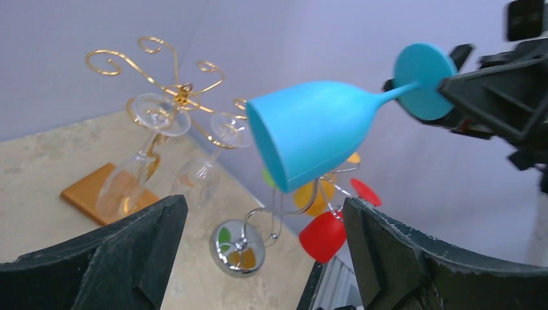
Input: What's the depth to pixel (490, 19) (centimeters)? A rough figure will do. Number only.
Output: 53
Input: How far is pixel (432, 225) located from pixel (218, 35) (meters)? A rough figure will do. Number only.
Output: 0.77
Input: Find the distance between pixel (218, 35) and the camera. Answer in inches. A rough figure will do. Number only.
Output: 30
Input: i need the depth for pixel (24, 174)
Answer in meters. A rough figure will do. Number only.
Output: 0.53
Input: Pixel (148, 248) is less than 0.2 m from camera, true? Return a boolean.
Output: True
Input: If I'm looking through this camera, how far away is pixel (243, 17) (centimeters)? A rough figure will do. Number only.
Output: 72
